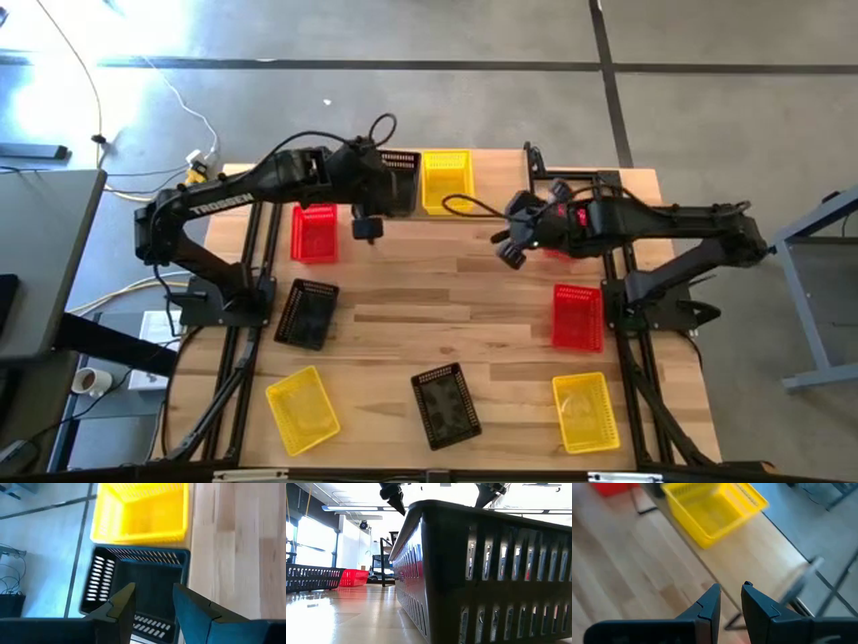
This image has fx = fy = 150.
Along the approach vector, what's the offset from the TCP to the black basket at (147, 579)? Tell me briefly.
Around 11.6 centimetres to go.
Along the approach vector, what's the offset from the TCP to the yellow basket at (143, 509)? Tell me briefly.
Around 25.3 centimetres to go.
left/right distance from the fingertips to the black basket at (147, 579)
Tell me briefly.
Roughly 0.5 centimetres to the left.
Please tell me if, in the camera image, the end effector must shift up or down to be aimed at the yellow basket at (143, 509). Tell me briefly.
Looks like up.
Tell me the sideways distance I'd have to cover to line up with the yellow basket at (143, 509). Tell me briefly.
For the yellow basket at (143, 509): 1.3 centimetres to the left.
